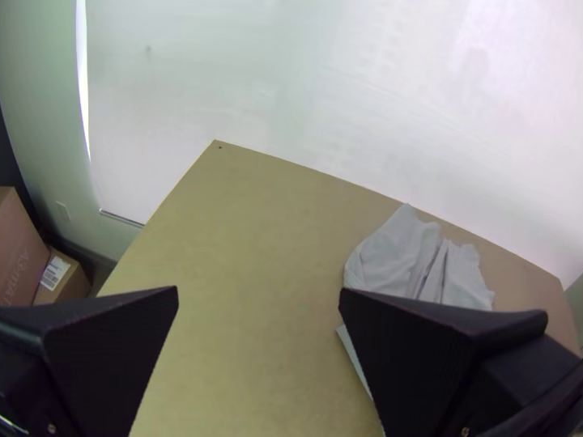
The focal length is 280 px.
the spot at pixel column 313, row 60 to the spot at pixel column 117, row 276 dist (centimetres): 48
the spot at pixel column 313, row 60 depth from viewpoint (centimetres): 46
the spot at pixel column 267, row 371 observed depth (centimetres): 28
